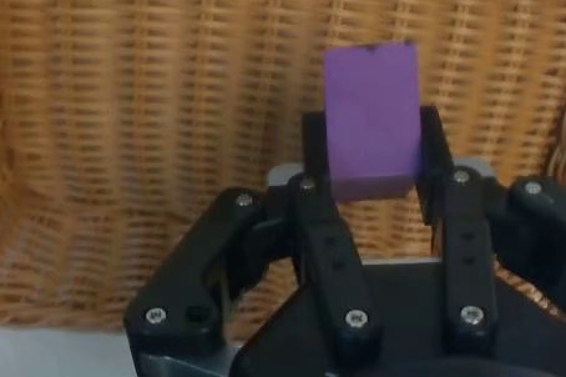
Against the wicker basket @ (64, 96), is the block @ (372, 80) positioned right or left in this shot?
right
Check this for me: is the block @ (372, 80) narrower than 55 mm?
yes
Imagine the robot picked up the wicker basket @ (64, 96) and placed it at the block @ (372, 80). Would it have moved the object closer to the camera or farther from the camera?
closer
